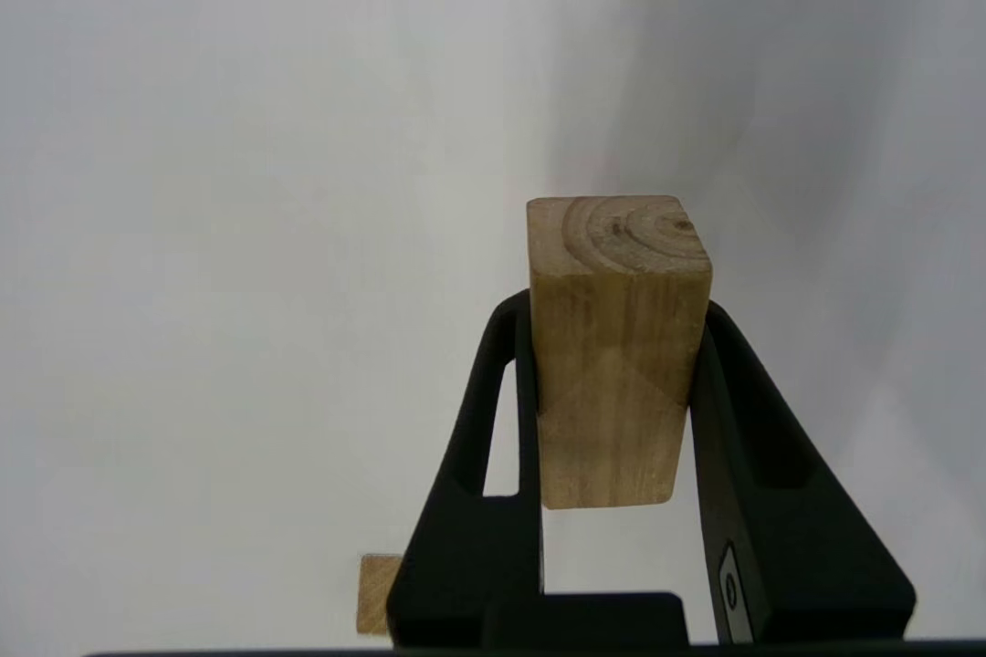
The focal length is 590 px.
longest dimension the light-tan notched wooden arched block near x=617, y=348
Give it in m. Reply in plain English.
The real-world length of the light-tan notched wooden arched block near x=617, y=348 comes to approximately 0.065 metres.

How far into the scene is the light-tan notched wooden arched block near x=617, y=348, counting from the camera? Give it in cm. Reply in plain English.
The light-tan notched wooden arched block near x=617, y=348 sits 10.3 centimetres from the camera.

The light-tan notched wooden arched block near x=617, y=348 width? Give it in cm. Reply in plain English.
To grasp the light-tan notched wooden arched block near x=617, y=348, the gripper must open about 2.9 centimetres.

